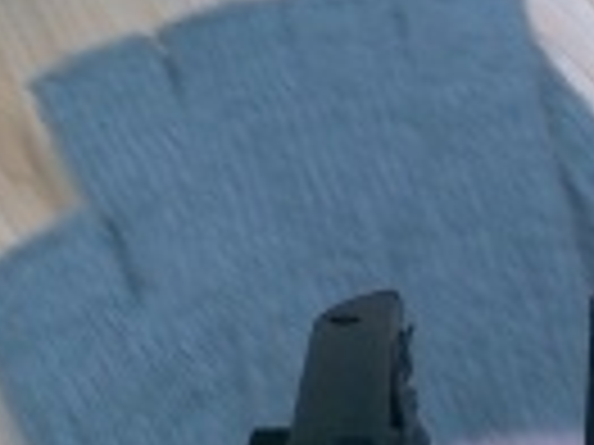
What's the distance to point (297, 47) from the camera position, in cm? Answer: Roughly 19.4 cm.
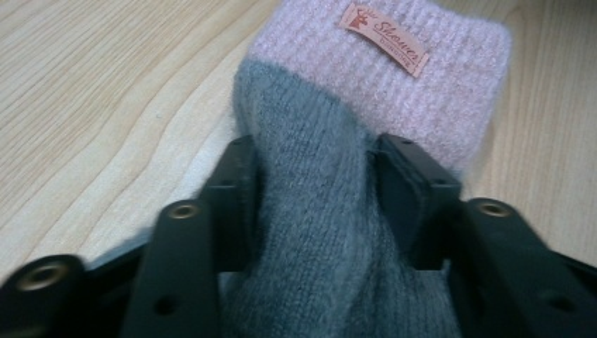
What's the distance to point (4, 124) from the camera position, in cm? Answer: Roughly 12.6 cm.
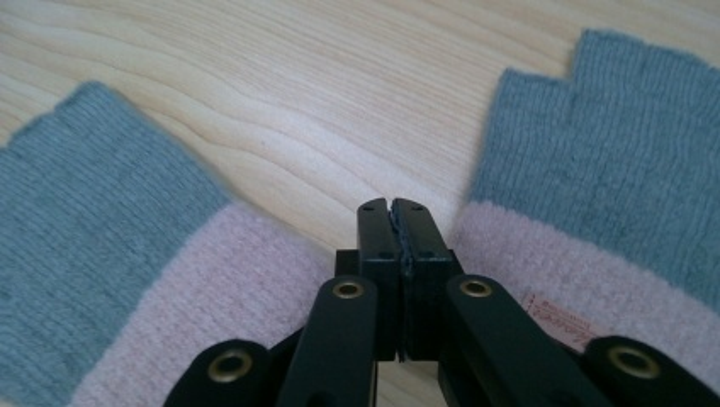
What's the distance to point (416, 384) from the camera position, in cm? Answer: Roughly 11.7 cm.
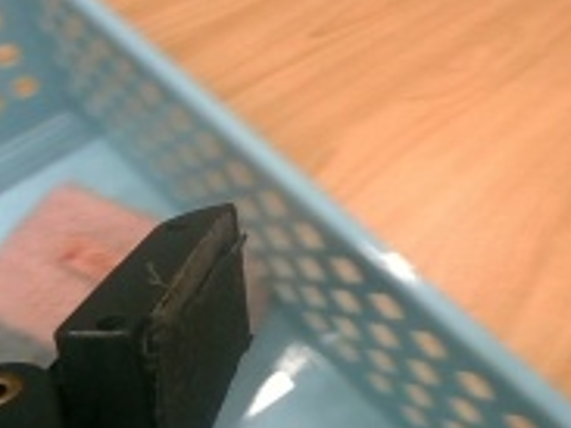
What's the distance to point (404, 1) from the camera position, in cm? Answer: Roughly 35.8 cm.
